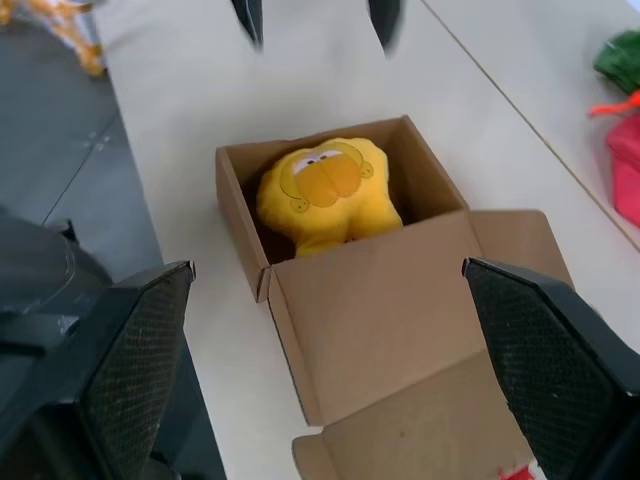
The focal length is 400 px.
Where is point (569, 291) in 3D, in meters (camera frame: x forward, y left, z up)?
(0.072, -0.048, -0.010)

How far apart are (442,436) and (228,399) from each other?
0.423 ft

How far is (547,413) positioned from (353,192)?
202mm

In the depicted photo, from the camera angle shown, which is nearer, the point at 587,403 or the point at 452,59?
the point at 587,403

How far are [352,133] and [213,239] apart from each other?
0.423ft

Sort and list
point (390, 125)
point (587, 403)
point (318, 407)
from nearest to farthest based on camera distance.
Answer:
point (587, 403) → point (318, 407) → point (390, 125)

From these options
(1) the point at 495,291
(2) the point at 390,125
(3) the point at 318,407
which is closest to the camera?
(1) the point at 495,291

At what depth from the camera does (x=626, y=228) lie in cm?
37.8

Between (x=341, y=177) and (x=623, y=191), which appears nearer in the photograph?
(x=341, y=177)

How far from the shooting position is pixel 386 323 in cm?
22.9

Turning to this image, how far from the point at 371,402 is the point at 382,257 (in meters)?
0.08

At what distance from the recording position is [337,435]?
0.21m

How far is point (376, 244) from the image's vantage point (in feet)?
0.80

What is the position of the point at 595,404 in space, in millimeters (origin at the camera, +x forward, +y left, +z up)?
(59, -44, -26)

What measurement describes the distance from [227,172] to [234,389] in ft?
0.45

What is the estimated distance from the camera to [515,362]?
79mm

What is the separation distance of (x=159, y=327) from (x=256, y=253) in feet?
0.47

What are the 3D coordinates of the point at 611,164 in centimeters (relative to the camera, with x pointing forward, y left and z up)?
(42.3, -33.1, 7.6)

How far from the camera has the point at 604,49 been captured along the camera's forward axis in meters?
0.49

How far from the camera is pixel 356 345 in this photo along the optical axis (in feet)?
0.73

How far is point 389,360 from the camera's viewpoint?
0.23 metres

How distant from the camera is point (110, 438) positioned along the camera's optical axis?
0.198ft
